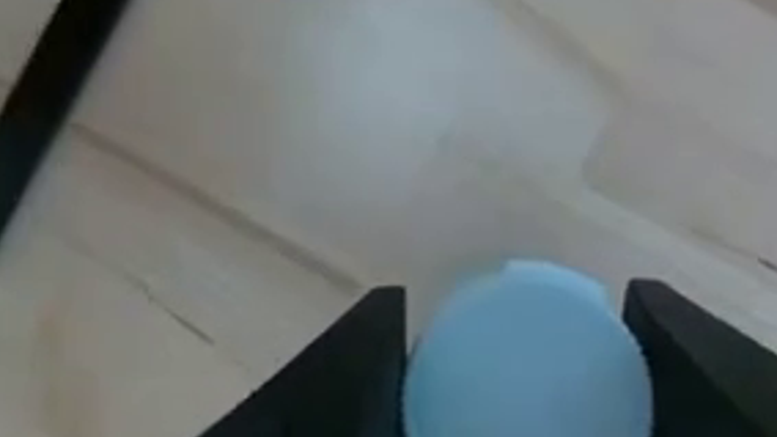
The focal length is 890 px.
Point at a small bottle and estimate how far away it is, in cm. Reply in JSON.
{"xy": [528, 397], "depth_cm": 9.0}
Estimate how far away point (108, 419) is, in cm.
16.3
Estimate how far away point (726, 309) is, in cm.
16.0
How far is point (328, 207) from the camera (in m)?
0.163
